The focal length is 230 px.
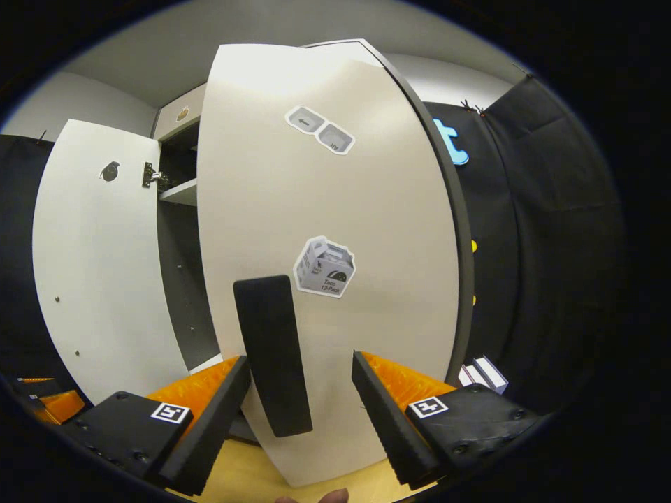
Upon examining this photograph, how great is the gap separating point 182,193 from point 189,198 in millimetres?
34

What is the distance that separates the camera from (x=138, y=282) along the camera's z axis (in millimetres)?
260

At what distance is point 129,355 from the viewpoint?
0.20 meters

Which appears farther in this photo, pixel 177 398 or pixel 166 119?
pixel 166 119

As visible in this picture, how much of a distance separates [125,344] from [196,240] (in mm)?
312

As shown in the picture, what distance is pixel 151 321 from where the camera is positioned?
0.27 m

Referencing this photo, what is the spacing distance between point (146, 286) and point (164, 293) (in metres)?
0.05

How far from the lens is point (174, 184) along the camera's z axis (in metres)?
0.36

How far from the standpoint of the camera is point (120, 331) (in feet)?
0.65

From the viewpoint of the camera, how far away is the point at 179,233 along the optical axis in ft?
1.27

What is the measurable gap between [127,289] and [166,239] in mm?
146

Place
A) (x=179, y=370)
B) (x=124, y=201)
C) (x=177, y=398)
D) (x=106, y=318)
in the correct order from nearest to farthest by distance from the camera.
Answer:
(x=177, y=398) → (x=106, y=318) → (x=124, y=201) → (x=179, y=370)

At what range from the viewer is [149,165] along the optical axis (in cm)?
28.7

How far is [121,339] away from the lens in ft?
0.64

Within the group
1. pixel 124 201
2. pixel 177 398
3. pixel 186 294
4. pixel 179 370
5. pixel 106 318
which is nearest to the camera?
pixel 177 398

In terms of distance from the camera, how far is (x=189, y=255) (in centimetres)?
40.9

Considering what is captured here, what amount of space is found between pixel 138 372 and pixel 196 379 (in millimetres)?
297

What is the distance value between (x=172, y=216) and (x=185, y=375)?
382mm

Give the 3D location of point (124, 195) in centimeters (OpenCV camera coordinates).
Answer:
(-34.0, -11.2, 23.6)

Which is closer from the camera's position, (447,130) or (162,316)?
(162,316)

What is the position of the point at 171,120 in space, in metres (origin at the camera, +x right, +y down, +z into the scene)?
(-0.321, -0.322, 0.296)

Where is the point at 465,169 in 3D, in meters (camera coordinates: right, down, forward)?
(0.595, -0.403, 0.813)
